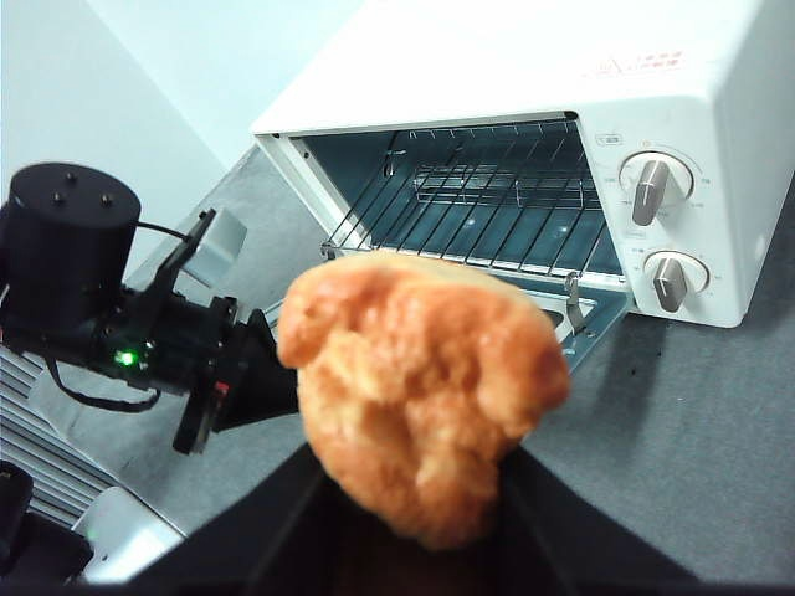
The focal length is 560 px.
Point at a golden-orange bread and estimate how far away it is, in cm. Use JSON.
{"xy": [429, 363], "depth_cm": 8.3}
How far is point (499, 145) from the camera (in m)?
0.572
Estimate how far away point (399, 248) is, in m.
0.549
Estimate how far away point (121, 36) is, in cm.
124.4
